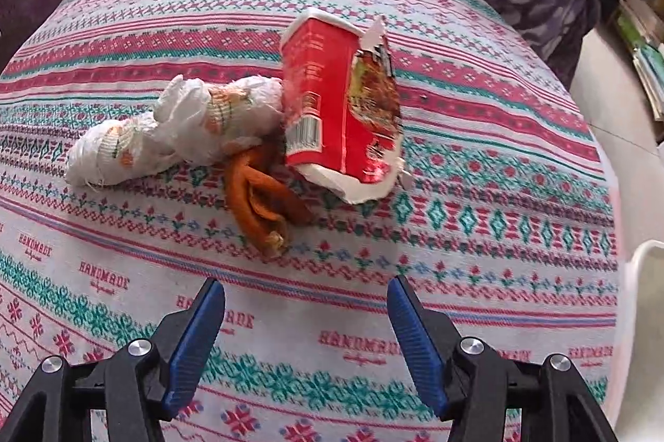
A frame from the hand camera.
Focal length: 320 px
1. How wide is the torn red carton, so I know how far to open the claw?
The torn red carton: about 53 millimeters.
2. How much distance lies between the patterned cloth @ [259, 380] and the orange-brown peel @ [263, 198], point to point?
82 millimeters
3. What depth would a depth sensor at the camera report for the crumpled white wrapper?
136 millimeters from the camera.
